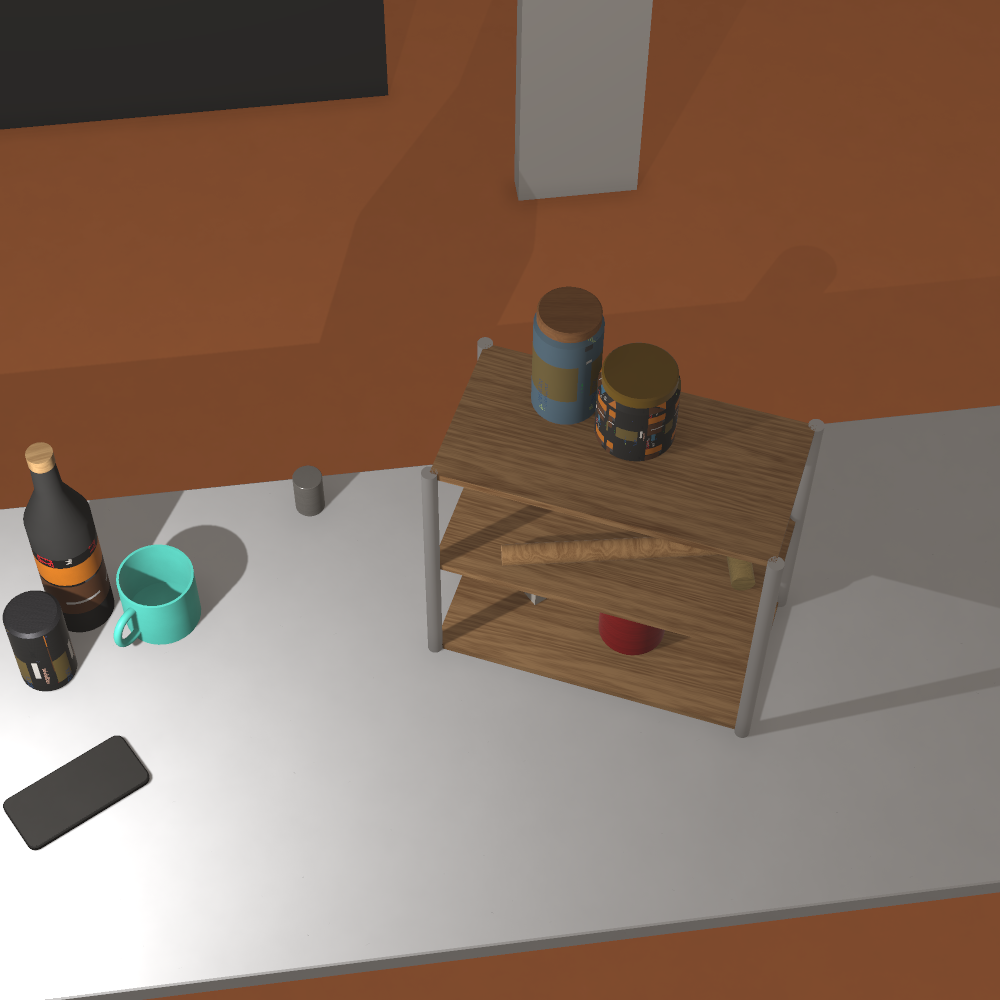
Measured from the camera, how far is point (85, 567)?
2.329m

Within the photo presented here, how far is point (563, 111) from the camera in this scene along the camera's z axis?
3902mm

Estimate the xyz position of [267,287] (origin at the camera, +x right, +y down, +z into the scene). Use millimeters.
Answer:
(-454, -415, 3940)

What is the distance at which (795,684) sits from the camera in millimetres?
2384

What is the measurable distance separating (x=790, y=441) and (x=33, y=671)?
905mm

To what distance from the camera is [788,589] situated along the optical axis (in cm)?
242.4

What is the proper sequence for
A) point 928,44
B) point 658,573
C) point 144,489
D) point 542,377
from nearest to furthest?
point 542,377 < point 658,573 < point 144,489 < point 928,44

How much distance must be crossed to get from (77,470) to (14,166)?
2.673 feet

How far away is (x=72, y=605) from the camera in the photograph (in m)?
2.374

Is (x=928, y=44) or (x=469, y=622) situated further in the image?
(x=928, y=44)

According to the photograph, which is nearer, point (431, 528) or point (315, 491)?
point (431, 528)

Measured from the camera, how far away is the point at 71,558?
2302 millimetres

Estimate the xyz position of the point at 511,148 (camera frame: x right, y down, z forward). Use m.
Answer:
(0.024, -0.727, 4.175)

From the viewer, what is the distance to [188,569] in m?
2.407

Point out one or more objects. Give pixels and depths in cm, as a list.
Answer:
- jar [567, 355]: 207.9 cm
- phone [76, 792]: 228.3 cm

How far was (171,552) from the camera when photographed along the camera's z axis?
240.5cm

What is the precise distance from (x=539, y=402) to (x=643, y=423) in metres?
0.131

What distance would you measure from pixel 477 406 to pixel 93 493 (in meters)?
1.612
